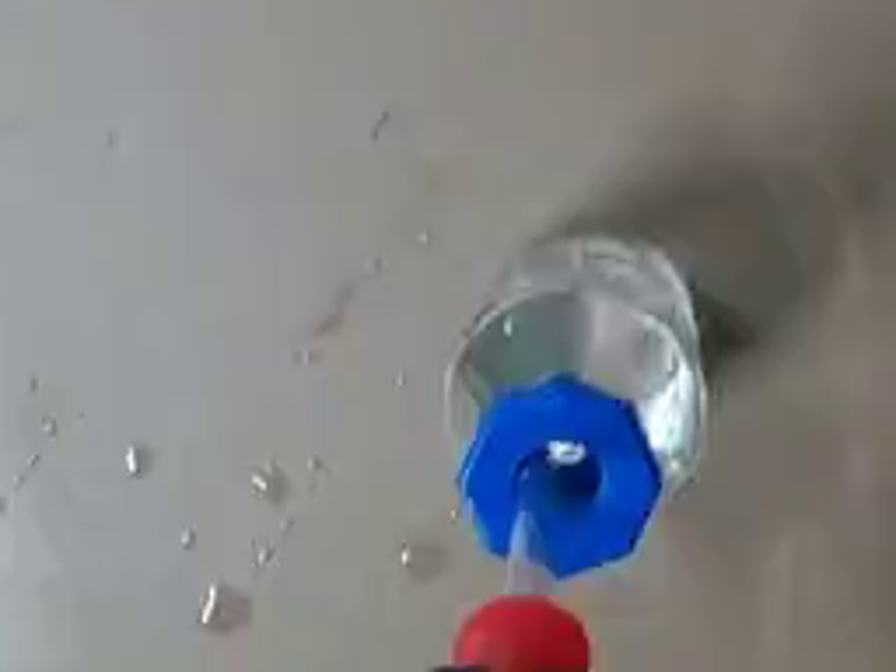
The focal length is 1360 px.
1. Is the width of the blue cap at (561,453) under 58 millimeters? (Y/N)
Y
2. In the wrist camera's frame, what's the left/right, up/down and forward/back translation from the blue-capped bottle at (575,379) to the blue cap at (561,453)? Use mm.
left 3 millimeters; down 13 millimeters; forward 0 millimeters
